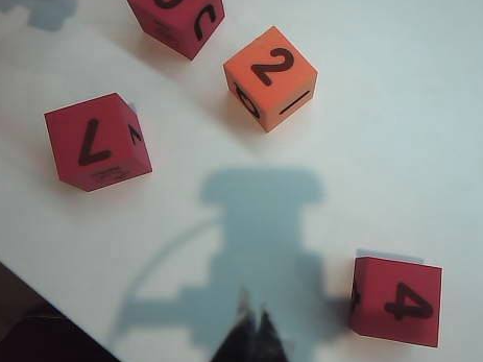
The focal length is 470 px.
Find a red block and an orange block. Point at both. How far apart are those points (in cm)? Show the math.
Red block: at (96, 136), depth: about 33.0 cm
Orange block: at (271, 78), depth: about 34.9 cm
Offset in the image plane: about 12.7 cm
Depth offset = 34.9 - 33.0 = 1.9 cm
Distance = sqrt(offset in the image plane^2 + depth offset^2) = sqrt(12.7^2 + 1.9^2) = 12.8 cm
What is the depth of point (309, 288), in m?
0.358
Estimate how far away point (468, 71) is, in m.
0.414
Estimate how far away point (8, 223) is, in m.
0.360
